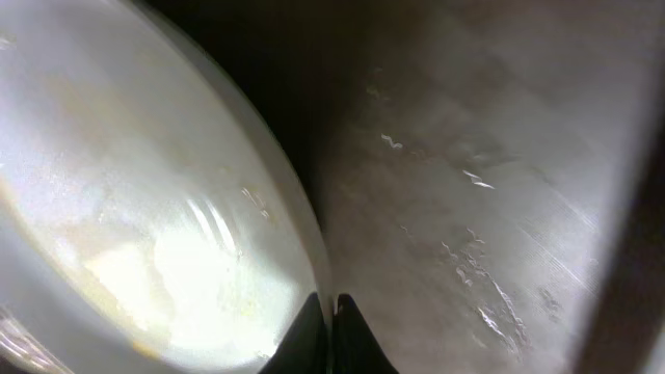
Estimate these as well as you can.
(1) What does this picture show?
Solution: A close, blurry view of a shiny white plate or dish beside a grey surface with glints on it, with dark gripper tips at the bottom edge.
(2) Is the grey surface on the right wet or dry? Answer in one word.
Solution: Wet
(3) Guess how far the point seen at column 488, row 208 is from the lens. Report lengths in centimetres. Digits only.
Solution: 9.2
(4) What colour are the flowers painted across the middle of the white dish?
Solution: No flowers are visible; it looks mostly plain white.
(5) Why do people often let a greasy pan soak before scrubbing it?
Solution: To loosen stuck-on food
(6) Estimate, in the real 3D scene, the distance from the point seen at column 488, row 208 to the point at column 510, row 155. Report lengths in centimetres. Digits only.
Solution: 1.6
